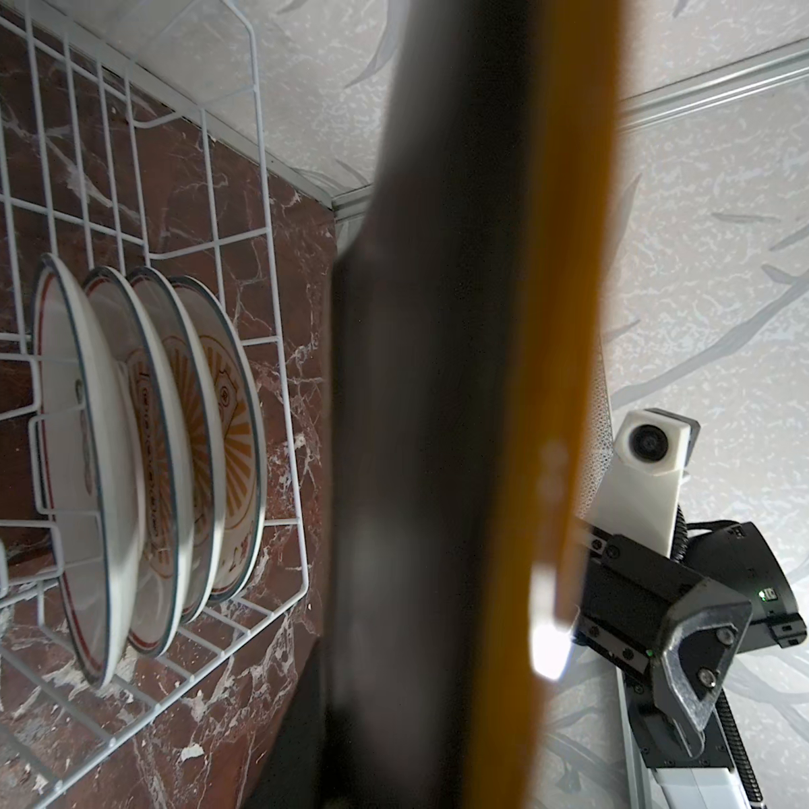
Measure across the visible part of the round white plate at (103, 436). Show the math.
Real span ≈ 15.4 cm
Opposite edges: (69, 272), (112, 675)
Apparent span = √((112 − 69)² + (675 − 272)²) = 405 px
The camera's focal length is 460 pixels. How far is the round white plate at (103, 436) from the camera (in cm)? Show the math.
Distance = focal length × real span / apparent span = 460 × 15.4 / 405 = 17.5 cm
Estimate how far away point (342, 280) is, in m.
0.070
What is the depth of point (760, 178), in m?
0.595
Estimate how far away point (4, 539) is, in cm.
28.3
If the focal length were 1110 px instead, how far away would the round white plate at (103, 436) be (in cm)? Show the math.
Distance = focal length × real span / apparent span = 1110 × 15.4 / 405 = 42.2 cm
